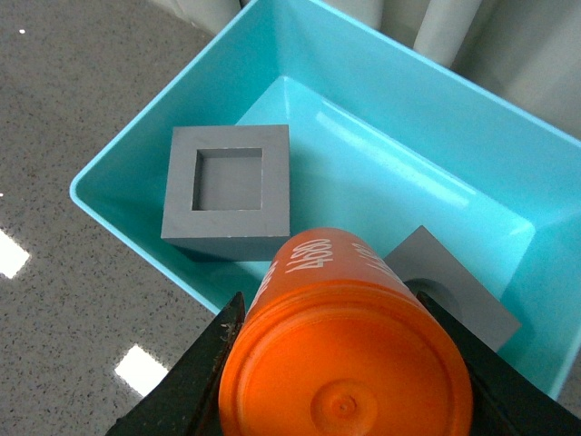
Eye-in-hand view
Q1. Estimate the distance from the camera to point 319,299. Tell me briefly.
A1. 6.5 cm.

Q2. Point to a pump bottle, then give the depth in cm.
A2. This photo doesn't show any pump bottle.

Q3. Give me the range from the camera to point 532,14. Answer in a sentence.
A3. The camera is 23.7 cm from point 532,14.

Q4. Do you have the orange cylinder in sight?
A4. Yes

